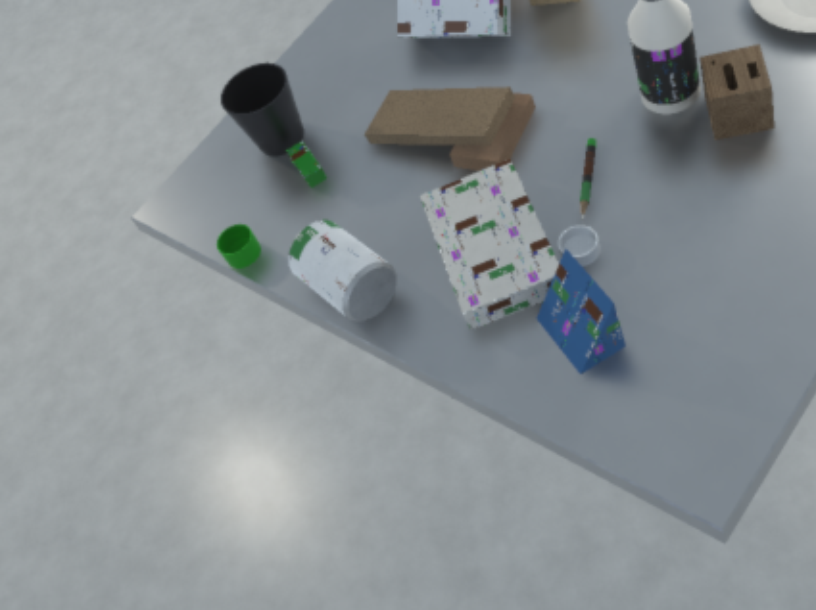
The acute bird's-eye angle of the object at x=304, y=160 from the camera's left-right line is 62 deg.
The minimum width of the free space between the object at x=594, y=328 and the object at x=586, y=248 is 3.1 centimeters.
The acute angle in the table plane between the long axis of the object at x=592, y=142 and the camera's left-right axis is 79 deg.
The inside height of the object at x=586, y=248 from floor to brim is 1.4 centimeters.
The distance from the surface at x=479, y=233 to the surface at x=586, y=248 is 11.5 centimeters.
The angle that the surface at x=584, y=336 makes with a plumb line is 34 deg.
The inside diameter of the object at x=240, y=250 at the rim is 4.3 centimeters.
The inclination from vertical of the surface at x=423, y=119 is 80 deg.
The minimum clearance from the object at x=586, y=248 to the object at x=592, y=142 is 1.9 centimeters.
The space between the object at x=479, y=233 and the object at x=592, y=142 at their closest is 4.4 centimeters.
